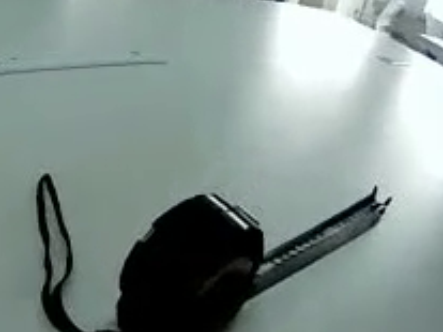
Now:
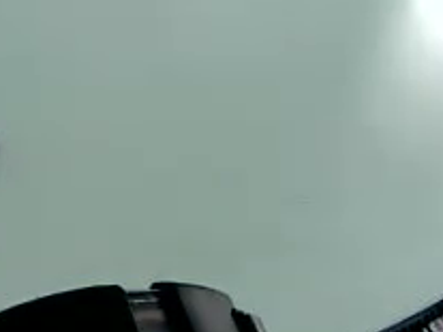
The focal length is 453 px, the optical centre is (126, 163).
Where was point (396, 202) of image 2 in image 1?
[287, 195]
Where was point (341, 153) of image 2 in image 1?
[248, 173]
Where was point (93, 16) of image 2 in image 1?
[71, 102]
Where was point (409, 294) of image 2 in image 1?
[306, 236]
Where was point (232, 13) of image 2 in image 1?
[158, 95]
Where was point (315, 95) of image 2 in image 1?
[225, 143]
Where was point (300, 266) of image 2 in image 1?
hidden
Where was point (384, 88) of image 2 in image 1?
[266, 134]
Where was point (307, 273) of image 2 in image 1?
hidden
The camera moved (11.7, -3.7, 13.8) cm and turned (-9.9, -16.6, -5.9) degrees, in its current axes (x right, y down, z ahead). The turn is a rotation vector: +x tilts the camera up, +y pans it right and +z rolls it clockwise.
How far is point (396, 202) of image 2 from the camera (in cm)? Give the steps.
In image 1: (287, 195)
Lens distortion: too large to triangulate
Depth by eye ≈ 21.8 cm
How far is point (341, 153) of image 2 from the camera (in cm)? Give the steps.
In image 1: (248, 173)
Lens distortion: too large to triangulate
Depth by eye ≈ 24.3 cm
